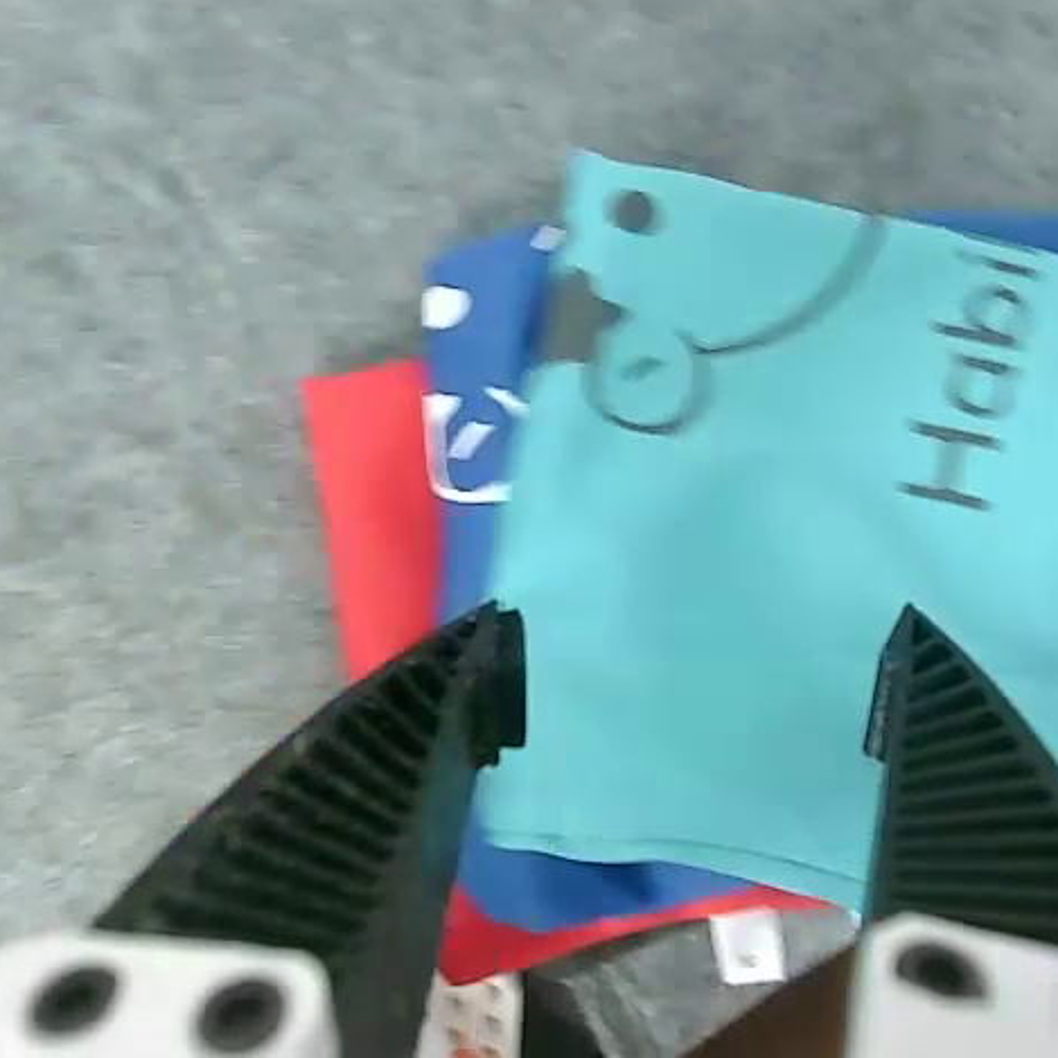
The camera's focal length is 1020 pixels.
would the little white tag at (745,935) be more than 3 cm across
no
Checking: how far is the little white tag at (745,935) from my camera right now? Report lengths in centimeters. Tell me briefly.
The distance from the camera to the little white tag at (745,935) is 24.8 cm.
